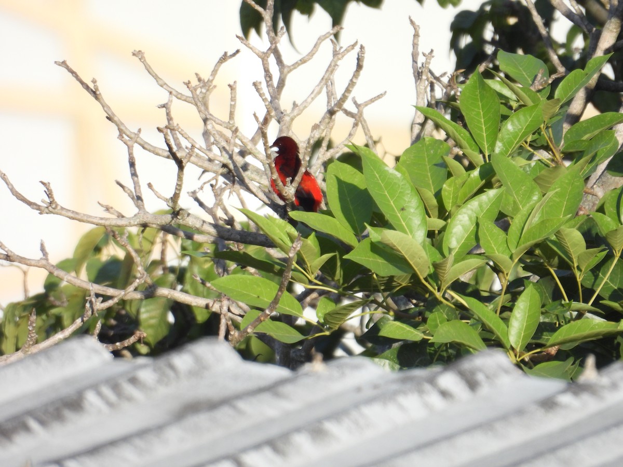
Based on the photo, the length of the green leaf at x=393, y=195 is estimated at 18 centimeters.
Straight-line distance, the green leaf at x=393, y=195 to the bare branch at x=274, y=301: 27 centimeters.
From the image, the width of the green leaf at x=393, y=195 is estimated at 6 centimeters.
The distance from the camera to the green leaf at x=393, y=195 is 159 centimeters.
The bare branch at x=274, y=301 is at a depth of 169 centimeters.
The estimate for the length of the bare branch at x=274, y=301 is 20 centimeters.
